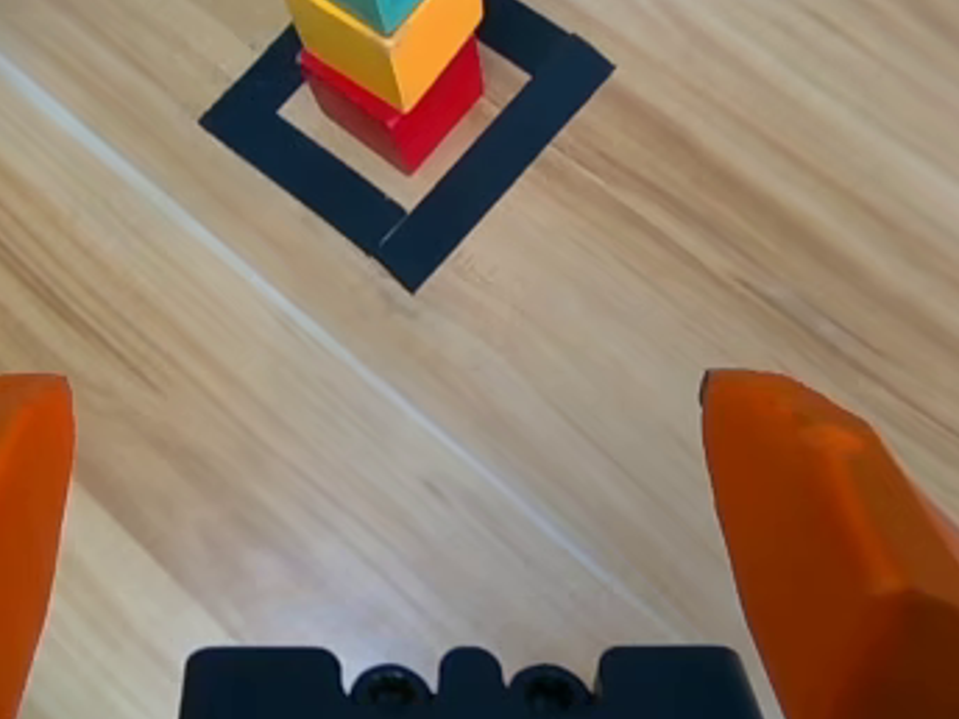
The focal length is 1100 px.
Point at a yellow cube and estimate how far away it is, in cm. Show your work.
Location: (397, 68)
Endpoints: (308, 49), (478, 21)
Span in pixels = √((478 - 308)² + (49 - 21)²) = 172 px
Physical span ≈ 5.1 cm
Distance from the camera = focal length × physical span / span in pixels = 1100 × 5.1 / 172 = 32.6 cm
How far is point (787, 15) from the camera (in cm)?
35.5
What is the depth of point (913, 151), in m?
0.337
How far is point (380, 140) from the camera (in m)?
0.355
